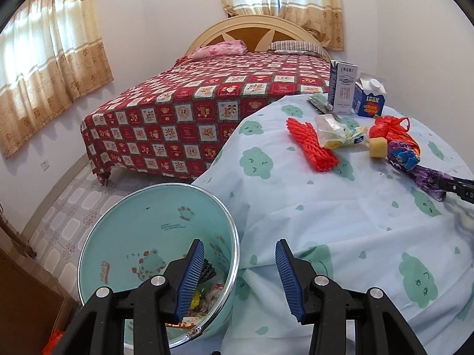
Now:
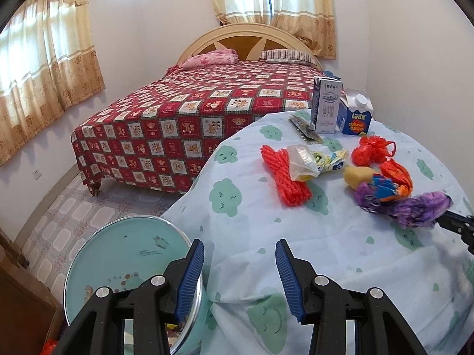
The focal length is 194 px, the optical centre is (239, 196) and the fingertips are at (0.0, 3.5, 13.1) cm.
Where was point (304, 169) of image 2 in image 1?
[332, 135]
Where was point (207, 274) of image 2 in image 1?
[240, 238]
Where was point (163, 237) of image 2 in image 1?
[189, 207]
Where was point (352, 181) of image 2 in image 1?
[380, 148]
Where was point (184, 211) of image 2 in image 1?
[211, 181]
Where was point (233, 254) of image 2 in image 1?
[272, 211]
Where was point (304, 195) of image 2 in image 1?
[332, 161]
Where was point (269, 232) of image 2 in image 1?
[304, 192]
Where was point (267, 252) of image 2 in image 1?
[305, 209]
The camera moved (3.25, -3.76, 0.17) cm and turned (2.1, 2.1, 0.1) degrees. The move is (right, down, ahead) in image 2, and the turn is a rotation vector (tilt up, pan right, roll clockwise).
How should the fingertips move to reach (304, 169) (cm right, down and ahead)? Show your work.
Match in image 1: (332, 135)
Lens distortion: too large to triangulate
Depth by eye ≈ 22.1 cm
Right of the camera ≈ 7.7 cm
Down from the camera ≈ -3.2 cm
Offset = (right, down, depth) - fingertips = (7.7, -3.2, 22.1) - (0.0, 3.5, 13.1) = (7.7, -6.7, 9.0) cm
Is that point where the fingertips would close? no
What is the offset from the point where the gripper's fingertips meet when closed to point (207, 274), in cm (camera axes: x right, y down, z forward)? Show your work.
Match in image 1: (240, 238)
Lens distortion: too large to triangulate
Depth by eye ≈ 21.7 cm
Right of the camera ≈ -3.9 cm
Down from the camera ≈ 9.4 cm
Offset = (right, down, depth) - fingertips = (-3.9, 9.4, 21.7) - (0.0, 3.5, 13.1) = (-3.9, 5.9, 8.6) cm
Is that point where the fingertips would close? no
